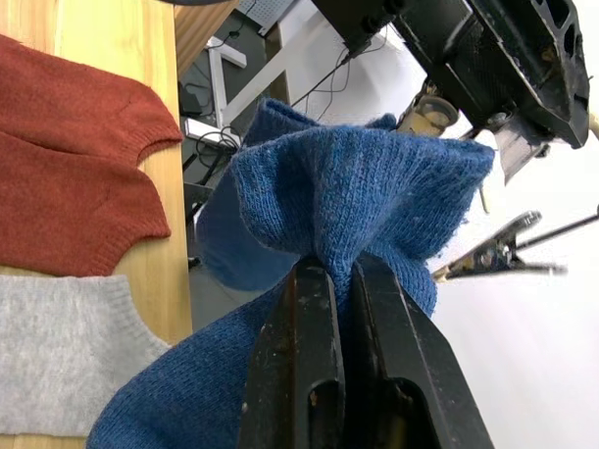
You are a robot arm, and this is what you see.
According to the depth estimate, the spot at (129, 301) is 256 millimeters from the camera.
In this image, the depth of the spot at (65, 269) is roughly 248 millimeters.
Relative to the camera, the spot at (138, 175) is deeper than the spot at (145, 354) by 40 millimeters.
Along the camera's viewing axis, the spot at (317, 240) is 91 millimeters out.
